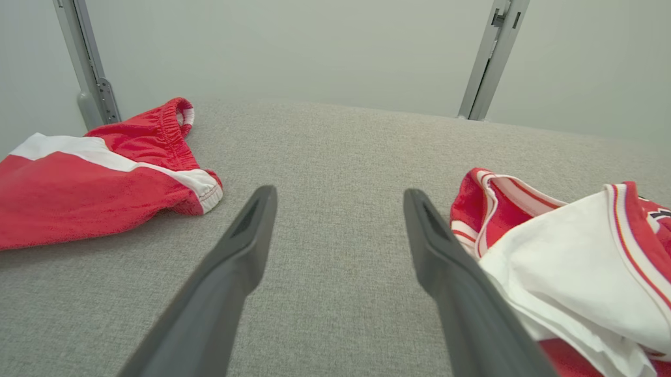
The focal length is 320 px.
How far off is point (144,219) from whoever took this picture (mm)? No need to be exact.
about 222 mm
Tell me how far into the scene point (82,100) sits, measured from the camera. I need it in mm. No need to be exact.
about 709 mm
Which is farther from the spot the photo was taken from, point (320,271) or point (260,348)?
point (320,271)
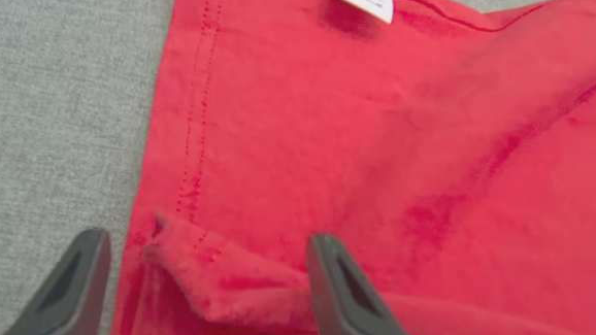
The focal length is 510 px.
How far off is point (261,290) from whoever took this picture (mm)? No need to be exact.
about 115 mm
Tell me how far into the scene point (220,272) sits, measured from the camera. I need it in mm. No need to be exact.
about 116 mm
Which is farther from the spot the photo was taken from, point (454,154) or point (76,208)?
point (454,154)
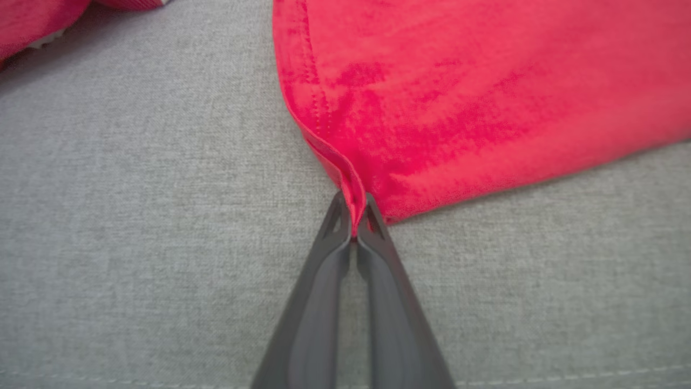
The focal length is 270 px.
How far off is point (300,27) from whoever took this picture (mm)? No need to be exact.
about 122 mm
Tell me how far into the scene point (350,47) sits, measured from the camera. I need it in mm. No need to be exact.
about 118 mm
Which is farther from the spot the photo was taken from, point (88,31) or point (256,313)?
point (88,31)
